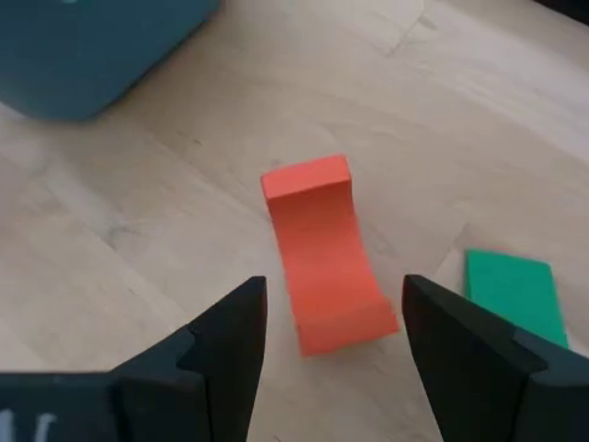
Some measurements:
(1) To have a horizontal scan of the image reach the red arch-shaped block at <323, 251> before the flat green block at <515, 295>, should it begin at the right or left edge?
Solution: Left.
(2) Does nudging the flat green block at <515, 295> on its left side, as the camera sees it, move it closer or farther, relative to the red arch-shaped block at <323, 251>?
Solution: Farther.
